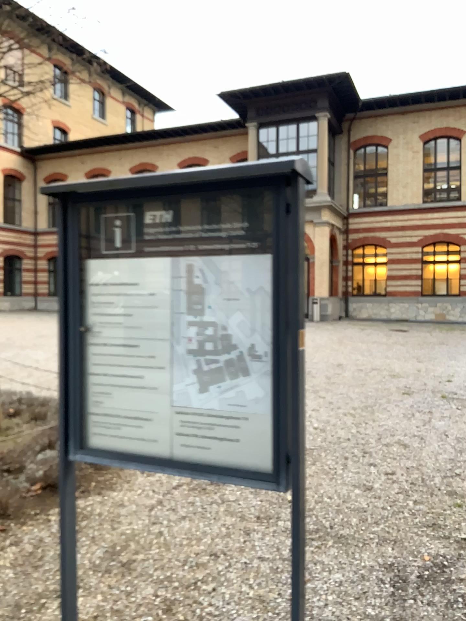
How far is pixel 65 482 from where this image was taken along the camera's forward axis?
7.34ft

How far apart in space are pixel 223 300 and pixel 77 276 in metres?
0.69

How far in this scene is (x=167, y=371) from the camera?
2.06 meters

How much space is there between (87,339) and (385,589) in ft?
6.59

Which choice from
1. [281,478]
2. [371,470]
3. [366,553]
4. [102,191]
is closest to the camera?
[281,478]

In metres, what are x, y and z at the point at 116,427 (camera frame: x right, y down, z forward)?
(-0.48, 0.51, 2.16)

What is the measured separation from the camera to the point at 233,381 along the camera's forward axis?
1943 mm

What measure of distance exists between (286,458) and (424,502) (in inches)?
91.6

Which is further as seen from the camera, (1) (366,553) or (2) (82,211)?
(1) (366,553)

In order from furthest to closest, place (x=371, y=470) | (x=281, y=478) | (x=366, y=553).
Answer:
(x=371, y=470) → (x=366, y=553) → (x=281, y=478)

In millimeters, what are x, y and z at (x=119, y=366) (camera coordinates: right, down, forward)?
(-465, 258, 2152)

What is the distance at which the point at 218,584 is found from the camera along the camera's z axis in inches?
106

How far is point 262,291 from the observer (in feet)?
6.21

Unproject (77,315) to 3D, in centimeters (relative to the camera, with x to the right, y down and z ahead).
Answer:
(-65, 5, 222)

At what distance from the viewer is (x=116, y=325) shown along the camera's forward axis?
2150 mm

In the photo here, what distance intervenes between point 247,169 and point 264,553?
224cm

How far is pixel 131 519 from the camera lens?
3.41 meters

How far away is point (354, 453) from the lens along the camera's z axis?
4723 millimetres

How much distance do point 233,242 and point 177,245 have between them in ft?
0.79

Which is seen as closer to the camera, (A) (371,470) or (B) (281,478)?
(B) (281,478)

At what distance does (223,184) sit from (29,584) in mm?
2267

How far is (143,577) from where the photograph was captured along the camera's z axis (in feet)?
9.04

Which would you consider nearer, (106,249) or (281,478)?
(281,478)
